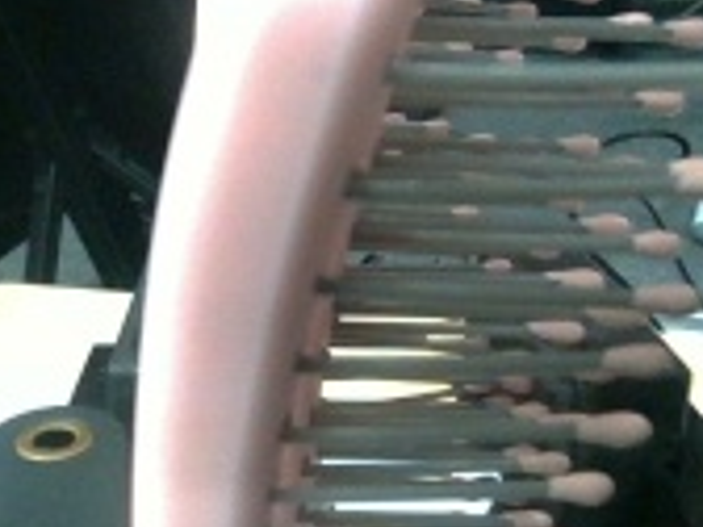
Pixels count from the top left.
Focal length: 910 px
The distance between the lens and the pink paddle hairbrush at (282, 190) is two inches.
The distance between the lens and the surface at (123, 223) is fifty-nine inches.
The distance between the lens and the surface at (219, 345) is two inches.
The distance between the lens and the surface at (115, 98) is fifty-nine inches.
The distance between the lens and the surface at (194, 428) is two inches.
